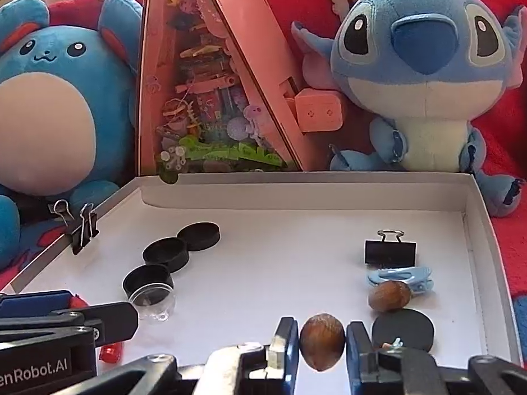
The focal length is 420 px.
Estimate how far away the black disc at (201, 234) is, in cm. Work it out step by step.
Real size ≈ 2.8 cm
Endpoints: (184, 242), (218, 228)
Apparent size = √((218 - 184)² + (242 - 228)²) = 37 px
Depth = focal length × real size / apparent size = 420 × 2.8 / 37 = 31.8 cm
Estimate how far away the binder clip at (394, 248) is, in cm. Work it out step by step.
Real size ≈ 3.3 cm
Endpoints: (365, 248), (415, 248)
Apparent size = 415 - 365 = 50 px
Depth = focal length × real size / apparent size = 420 × 3.3 / 50 = 27.7 cm
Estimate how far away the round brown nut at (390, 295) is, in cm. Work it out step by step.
Real size ≈ 2.4 cm
Endpoints: (368, 300), (411, 291)
Apparent size = √((411 - 368)² + (300 - 291)²) = 44 px
Depth = focal length × real size / apparent size = 420 × 2.4 / 44 = 22.9 cm
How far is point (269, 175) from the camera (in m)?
0.343
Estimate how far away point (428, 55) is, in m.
0.274
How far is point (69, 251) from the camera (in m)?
0.289
